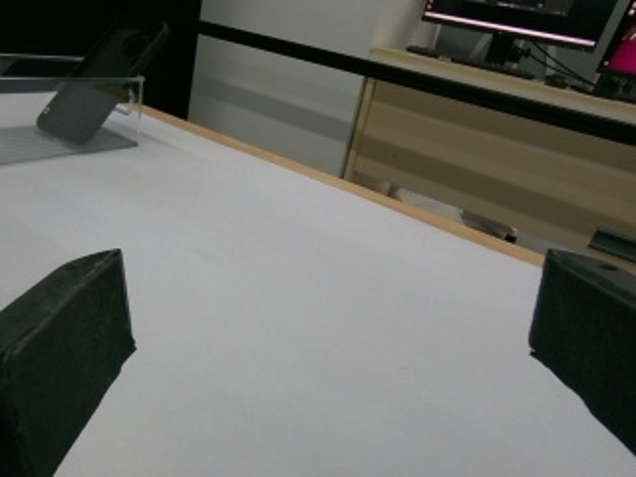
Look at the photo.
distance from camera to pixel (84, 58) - 18.4 inches.
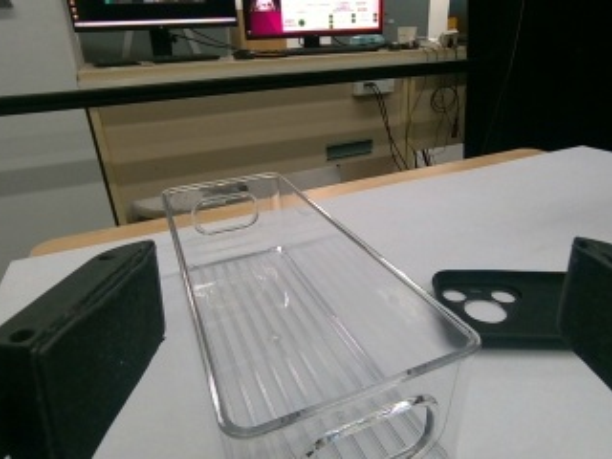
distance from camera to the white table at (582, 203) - 17.8 inches.
